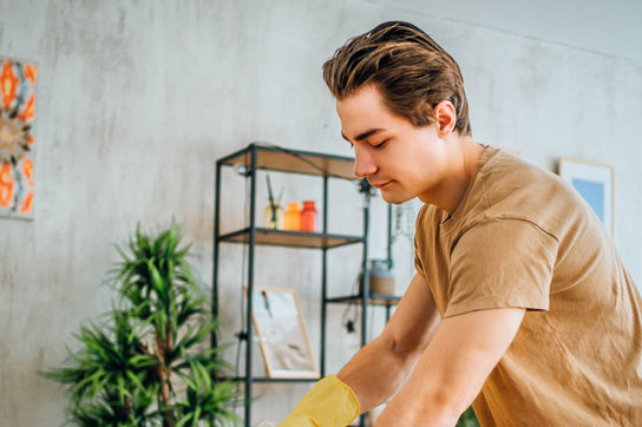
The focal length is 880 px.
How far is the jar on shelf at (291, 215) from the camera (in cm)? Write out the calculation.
Edges: (292, 202), (291, 230)
True size ~ 11.9 cm
Size in the image = sqrt((292 - 291)**2 + (230 - 202)**2) = 28 px
Distance from the camera = focal length * true size / size in the image = 880 * 11.9 / 28 = 374.0 cm
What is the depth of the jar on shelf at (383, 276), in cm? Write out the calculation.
Edges: (382, 259), (382, 296)
True size ~ 15.8 cm
Size in the image = 296 - 259 = 37 px
Distance from the camera = focal length * true size / size in the image = 880 * 15.8 / 37 = 375.8 cm
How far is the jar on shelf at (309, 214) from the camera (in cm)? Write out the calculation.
Edges: (308, 200), (308, 231)
True size ~ 13.0 cm
Size in the image = 231 - 200 = 31 px
Distance from the camera = focal length * true size / size in the image = 880 * 13.0 / 31 = 369.0 cm
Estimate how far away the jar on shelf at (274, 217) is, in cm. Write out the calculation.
Edges: (275, 202), (275, 229)
True size ~ 11.1 cm
Size in the image = 229 - 202 = 27 px
Distance from the camera = focal length * true size / size in the image = 880 * 11.1 / 27 = 361.8 cm
